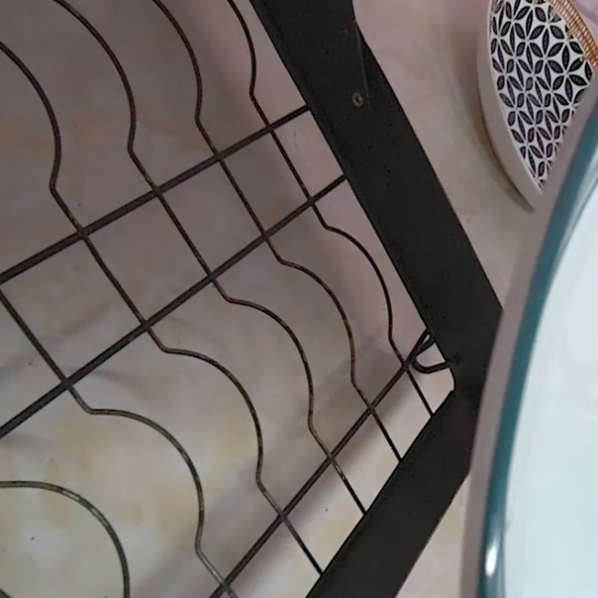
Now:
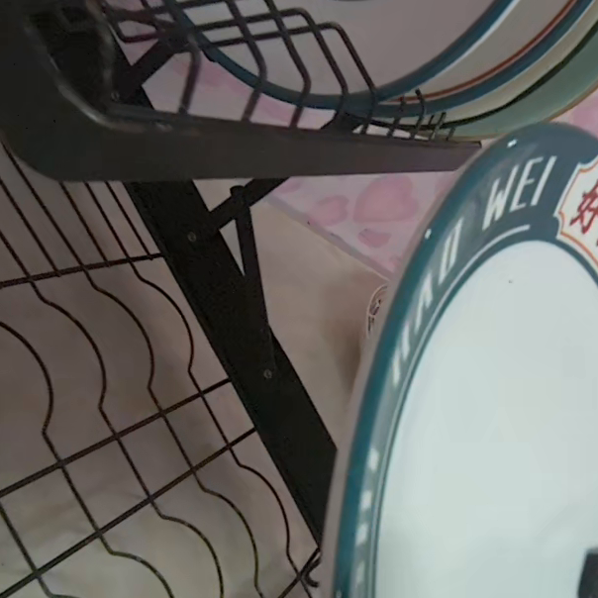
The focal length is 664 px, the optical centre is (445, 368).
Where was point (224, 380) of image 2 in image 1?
[300, 108]
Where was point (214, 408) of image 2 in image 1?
[289, 148]
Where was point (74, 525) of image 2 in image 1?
[111, 316]
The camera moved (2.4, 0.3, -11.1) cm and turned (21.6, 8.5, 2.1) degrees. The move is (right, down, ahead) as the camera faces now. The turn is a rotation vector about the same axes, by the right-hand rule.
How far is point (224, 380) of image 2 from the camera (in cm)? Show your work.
In image 1: (300, 108)
Lens distortion: small, but non-square pixels can throw off triangulation
Depth ≈ 45.0 cm
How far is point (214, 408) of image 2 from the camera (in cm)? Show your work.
In image 1: (289, 148)
Lens distortion: small, but non-square pixels can throw off triangulation
Depth ≈ 43.7 cm
